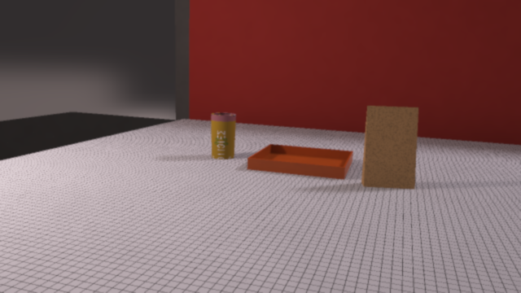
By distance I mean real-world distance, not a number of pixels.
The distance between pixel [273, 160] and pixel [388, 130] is 7.4 inches.
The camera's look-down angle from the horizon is 11°.
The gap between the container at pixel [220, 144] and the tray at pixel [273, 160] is 2.0 inches.
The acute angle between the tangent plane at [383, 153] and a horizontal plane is 79°.
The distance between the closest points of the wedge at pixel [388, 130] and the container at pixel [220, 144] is 9.9 inches.
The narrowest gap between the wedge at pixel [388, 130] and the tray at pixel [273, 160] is 1.1 inches.
